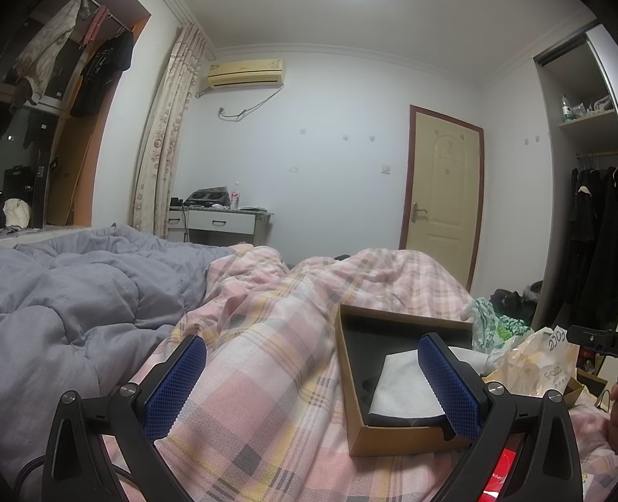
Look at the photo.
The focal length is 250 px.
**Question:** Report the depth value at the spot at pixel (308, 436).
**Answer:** 5.1 in.

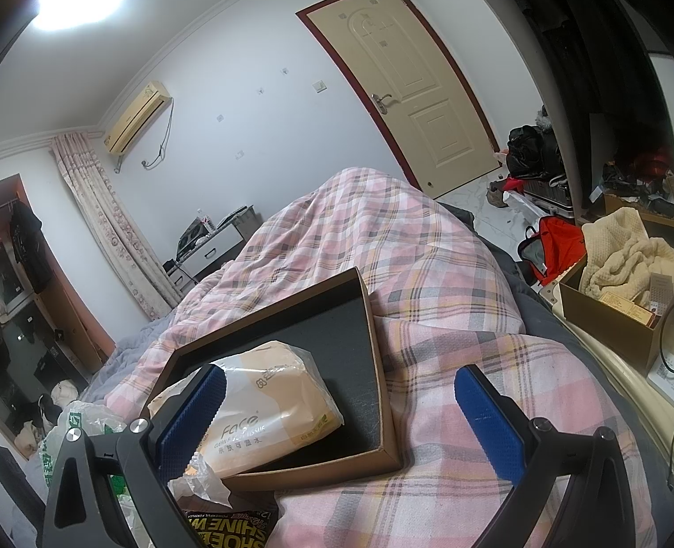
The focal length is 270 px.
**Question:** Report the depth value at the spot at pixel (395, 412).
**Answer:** 6.9 in.

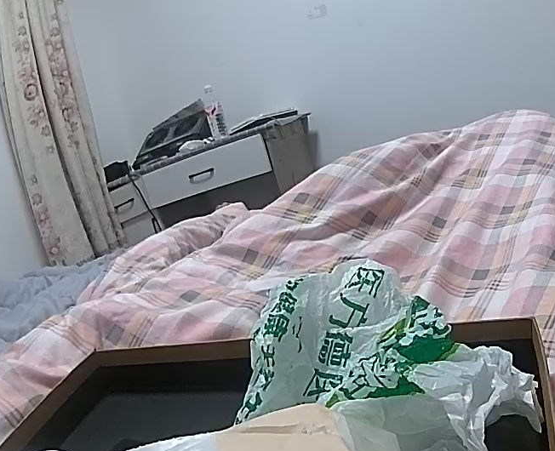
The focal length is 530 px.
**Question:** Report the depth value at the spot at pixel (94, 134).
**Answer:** 89.2 in.

